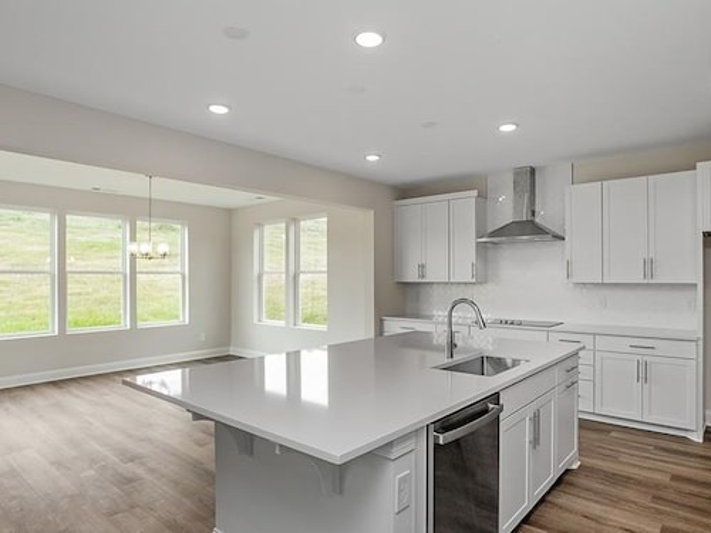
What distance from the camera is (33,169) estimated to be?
5587 mm

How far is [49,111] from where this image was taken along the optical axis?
3.23 meters

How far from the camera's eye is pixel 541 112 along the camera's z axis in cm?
343

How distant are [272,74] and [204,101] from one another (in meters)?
0.72

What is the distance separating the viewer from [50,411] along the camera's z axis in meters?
5.03

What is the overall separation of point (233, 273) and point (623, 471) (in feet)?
22.6

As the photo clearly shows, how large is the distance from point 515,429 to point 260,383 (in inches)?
50.6

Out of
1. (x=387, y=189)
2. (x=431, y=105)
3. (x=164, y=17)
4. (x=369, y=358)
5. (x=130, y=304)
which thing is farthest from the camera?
(x=130, y=304)

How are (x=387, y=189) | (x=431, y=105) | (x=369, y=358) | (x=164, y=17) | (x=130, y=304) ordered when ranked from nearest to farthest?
(x=164, y=17) → (x=369, y=358) → (x=431, y=105) → (x=387, y=189) → (x=130, y=304)

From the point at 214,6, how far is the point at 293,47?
484 millimetres

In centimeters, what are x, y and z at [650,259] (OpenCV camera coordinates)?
(272, -7, 418)

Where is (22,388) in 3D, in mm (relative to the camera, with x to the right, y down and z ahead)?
(-4224, 1553, 6117)

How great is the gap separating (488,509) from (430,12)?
7.49ft

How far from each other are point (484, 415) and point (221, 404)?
1102 millimetres

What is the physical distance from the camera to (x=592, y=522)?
255 cm

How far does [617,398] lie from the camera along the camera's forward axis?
13.7 ft

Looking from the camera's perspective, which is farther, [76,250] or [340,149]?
[76,250]

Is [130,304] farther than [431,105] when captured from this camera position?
Yes

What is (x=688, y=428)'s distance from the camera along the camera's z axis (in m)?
3.82

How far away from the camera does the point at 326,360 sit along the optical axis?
2.80 metres

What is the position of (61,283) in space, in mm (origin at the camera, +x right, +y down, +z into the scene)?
(-4087, 238, 6697)

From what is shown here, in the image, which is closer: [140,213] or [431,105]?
[431,105]

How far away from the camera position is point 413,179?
5903 millimetres
